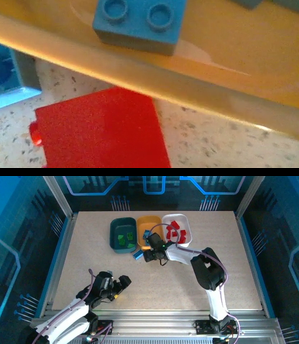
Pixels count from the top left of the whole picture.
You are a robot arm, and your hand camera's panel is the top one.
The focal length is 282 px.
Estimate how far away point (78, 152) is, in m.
0.089
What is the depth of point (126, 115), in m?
0.090
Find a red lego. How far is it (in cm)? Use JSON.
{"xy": [102, 142], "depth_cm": 8.9}
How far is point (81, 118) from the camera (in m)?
0.090
